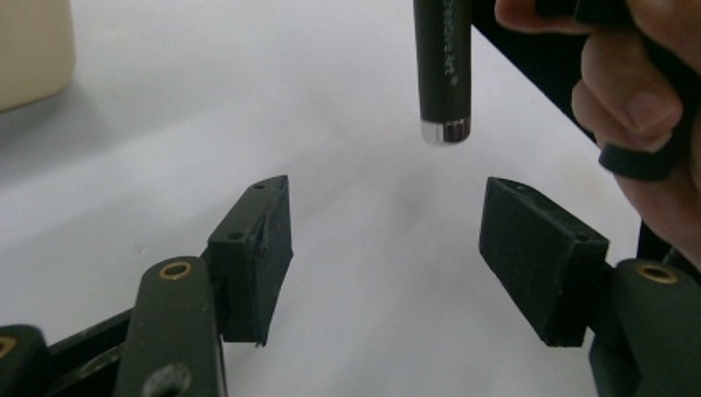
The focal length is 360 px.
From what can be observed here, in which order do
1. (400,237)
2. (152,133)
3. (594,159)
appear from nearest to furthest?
(152,133)
(400,237)
(594,159)

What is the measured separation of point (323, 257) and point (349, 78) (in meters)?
0.14

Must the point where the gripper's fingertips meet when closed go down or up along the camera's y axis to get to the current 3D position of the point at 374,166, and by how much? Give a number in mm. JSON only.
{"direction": "up", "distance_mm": 22}

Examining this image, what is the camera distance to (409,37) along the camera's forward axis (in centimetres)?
31.4

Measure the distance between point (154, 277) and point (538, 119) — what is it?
1.213 ft

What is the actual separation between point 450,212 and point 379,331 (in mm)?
97

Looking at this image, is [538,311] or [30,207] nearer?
[538,311]

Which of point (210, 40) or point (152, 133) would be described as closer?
point (152, 133)

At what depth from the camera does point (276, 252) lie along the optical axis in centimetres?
9.1

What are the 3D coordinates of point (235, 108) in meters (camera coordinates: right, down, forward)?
(-0.063, -0.049, 0.195)

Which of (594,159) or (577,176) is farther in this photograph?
(594,159)

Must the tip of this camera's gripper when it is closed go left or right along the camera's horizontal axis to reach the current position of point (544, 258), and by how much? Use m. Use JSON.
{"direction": "right", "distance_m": 0.033}

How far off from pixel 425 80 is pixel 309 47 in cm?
14.6

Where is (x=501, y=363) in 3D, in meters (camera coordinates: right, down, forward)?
(0.082, 0.089, 0.194)

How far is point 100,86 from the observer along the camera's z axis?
0.542 feet

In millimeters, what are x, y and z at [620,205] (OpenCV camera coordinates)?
(260, 7, 343)

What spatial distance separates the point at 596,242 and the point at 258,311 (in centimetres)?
6.9

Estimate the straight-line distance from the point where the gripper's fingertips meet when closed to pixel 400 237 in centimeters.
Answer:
9.6

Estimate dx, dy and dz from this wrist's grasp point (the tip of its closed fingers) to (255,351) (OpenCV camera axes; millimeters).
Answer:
(-48, 59, 30)

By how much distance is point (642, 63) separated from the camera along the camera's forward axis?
0.13 metres

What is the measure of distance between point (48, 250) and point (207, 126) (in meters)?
0.09

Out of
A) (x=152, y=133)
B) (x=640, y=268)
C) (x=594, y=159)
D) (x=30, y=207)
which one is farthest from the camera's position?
(x=594, y=159)

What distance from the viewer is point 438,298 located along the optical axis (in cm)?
19.6

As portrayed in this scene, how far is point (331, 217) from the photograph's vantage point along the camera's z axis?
7.44 inches

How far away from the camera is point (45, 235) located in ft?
0.42

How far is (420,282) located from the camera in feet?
0.64

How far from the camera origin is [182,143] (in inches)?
6.71
